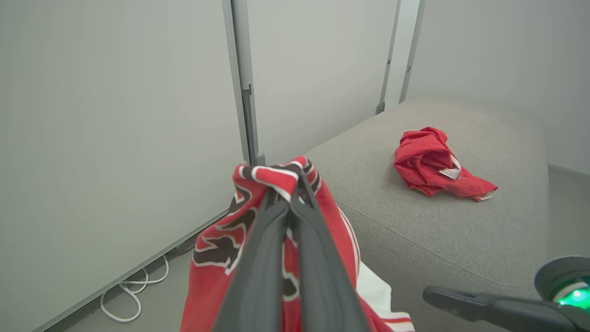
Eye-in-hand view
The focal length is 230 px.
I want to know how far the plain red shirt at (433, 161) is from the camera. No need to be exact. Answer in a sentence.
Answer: The plain red shirt at (433, 161) sits 17 inches from the camera.
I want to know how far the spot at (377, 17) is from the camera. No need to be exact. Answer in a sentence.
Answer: The spot at (377, 17) sits 45 inches from the camera.
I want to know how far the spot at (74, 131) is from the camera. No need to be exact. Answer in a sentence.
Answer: The spot at (74, 131) sits 17 inches from the camera.
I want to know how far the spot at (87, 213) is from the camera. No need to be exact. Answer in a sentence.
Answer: The spot at (87, 213) sits 20 inches from the camera.
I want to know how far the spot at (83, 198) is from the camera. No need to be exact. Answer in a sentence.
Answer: The spot at (83, 198) sits 19 inches from the camera.
